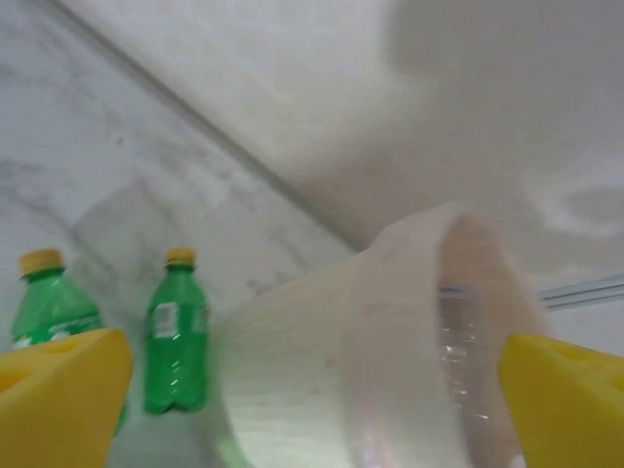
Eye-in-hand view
Left/right direction to push the yellow cap located at column 46, row 258 to the green bottle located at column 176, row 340: right.
Considering only the image's vertical axis, the way the yellow cap located at column 46, row 258 lies from the green bottle is up.
